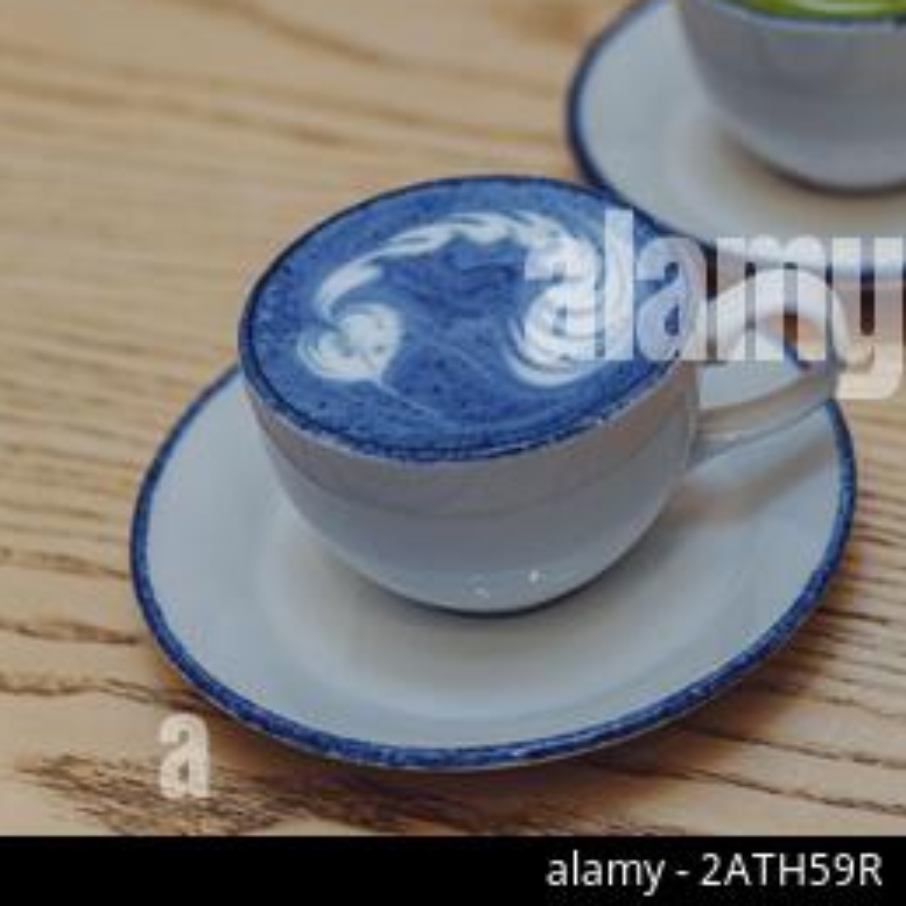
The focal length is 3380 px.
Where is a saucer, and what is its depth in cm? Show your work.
Position in the image: (477, 666)
Edges: (148, 617), (827, 582)
Size in the image = √((827 - 148)² + (617 - 582)²) = 680 px
Physical size ≈ 14.9 cm
Distance = focal length × physical size / size in the image = 3380 × 14.9 / 680 = 74.1 cm
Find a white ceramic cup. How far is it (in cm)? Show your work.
Position in the image: (557, 480)
Edges: (341, 550), (844, 341)
Size in the image = √((844 - 341)² + (550 - 341)²) = 545 px
Physical size ≈ 11.6 cm
Distance = focal length × physical size / size in the image = 3380 × 11.6 / 545 = 71.9 cm
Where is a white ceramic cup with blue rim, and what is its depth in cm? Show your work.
Position in the image: (470, 439)
Edges: (246, 383), (820, 404)
Size in the image = √((820 - 246)² + (404 - 383)²) = 574 px
Physical size ≈ 12.3 cm
Distance = focal length × physical size / size in the image = 3380 × 12.3 / 574 = 72.4 cm
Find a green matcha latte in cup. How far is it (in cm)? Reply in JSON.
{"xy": [883, 1], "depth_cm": 84.3}
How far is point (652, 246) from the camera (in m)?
0.750
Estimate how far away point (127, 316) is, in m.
0.862
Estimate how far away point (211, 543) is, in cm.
76.2
